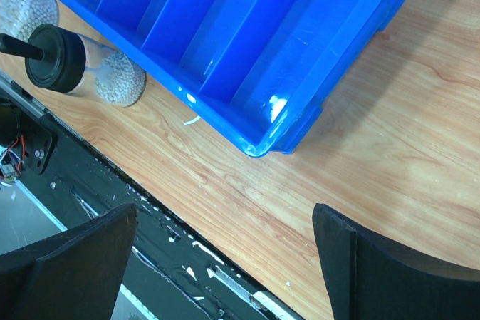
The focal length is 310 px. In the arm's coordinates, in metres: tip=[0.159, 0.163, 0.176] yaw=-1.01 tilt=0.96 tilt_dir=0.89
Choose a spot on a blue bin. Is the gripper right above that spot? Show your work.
Blue bin: pixel (252, 58)
Where the gripper would land: (301, 193)
Gap right in the image ≈ -0.045 m
Gap up in the image ≈ 0.135 m
Image right, in the arm's axes = (cos(yaw), sin(yaw)) = (cos(-1.01), sin(-1.01)) = (0.532, -0.847)
Image up, in the arm's axes = (-sin(yaw), cos(yaw)) = (0.847, 0.532)
Move = gap right × image right + gap up × image up = -0.045 × (0.532, -0.847) + 0.135 × (0.847, 0.532) = (0.090, 0.110) m
Target = tip + move = (0.159, 0.163) + (0.090, 0.110) = (0.249, 0.273) m
Distance to move = √(0.090² + 0.110²) = 0.142 m
Lined up (within 0.02 m)? 0.142 ≥ 0.02, so no
